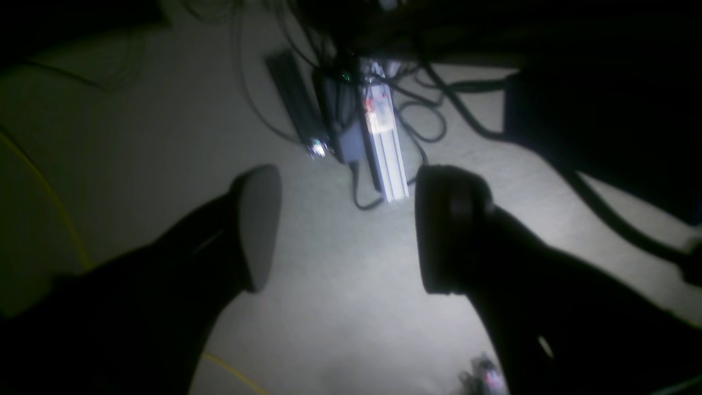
**Question:** What distance separates the spot at pixel 395,153 from the camera? Report lengths in centimetres.
**Answer:** About 69.3 centimetres from the camera.

**Question:** Report the point-to-point distance between the spot at pixel 291,176 and the spot at pixel 284,112. Report lengths in centimetres.
**Answer:** That's roughly 15.2 centimetres.

**Question:** What's the straight distance from the spot at pixel 395,187 over to the spot at pixel 285,167? Report lengths in centimetres.
**Answer:** It comes to 26.9 centimetres.

**Question:** From the camera, how far is the spot at pixel 324,149? Report lengths in centimetres.
**Answer:** About 69.7 centimetres.

**Question:** what is distance of the spot at pixel 385,133 to the camera
Report lengths in centimetres.
**Answer:** The camera is 66.7 centimetres from the spot at pixel 385,133.

**Question:** Guess how far the spot at pixel 291,176 is from the lens. Report lengths in centimetres.
**Answer:** Approximately 72.4 centimetres.

**Question:** Camera-to-spot at pixel 284,112 range? Report lengths in centimetres.
**Answer:** Its depth is about 65.2 centimetres.

